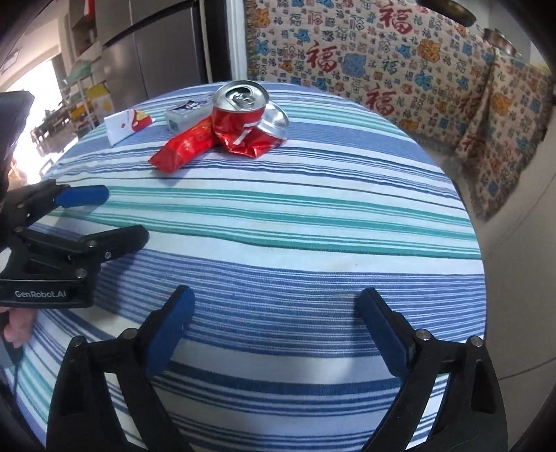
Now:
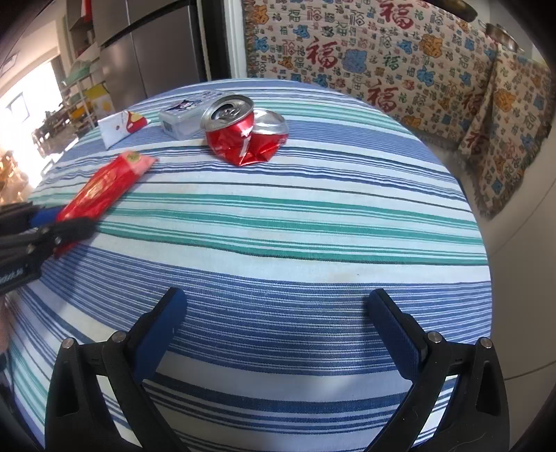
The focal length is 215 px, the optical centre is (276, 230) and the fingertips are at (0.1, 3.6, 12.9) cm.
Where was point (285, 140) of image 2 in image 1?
[288, 141]
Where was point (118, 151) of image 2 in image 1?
[124, 148]
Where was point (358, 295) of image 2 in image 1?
[357, 283]
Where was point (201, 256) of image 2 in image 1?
[209, 245]
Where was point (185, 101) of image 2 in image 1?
[190, 101]
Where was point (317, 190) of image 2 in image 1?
[318, 187]
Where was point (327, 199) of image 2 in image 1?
[327, 195]
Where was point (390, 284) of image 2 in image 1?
[386, 274]
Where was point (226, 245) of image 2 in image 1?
[232, 236]
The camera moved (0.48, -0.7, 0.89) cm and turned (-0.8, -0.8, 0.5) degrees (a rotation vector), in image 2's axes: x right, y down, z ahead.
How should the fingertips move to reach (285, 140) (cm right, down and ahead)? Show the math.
Same point in image 1: (288, 141)
Lens distortion: small
With the camera's turn undone = (288, 141) rotated by (0.8, 0.8, -0.5) degrees = (290, 137)
Parallax in x = 290 − 285 = 5 px, too small to triangulate
Depth ≈ 19.4 cm
Right of the camera ≈ 0.9 cm
Down from the camera ≈ -8.6 cm
From the fingertips = (right, down, depth) − fingertips = (0.9, -8.6, 19.4) − (0.1, 3.6, 12.9) = (0.8, -12.2, 6.5) cm
Between the fingers? no
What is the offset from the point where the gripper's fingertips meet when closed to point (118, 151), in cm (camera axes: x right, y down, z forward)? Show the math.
Same point in image 1: (124, 148)
Lens distortion: too large to triangulate
Depth ≈ 21.5 cm
Right of the camera ≈ -21.1 cm
Down from the camera ≈ -10.6 cm
From the fingertips = (right, down, depth) − fingertips = (-21.1, -10.6, 21.5) − (0.1, 3.6, 12.9) = (-21.2, -14.2, 8.6) cm
Between the fingers? no
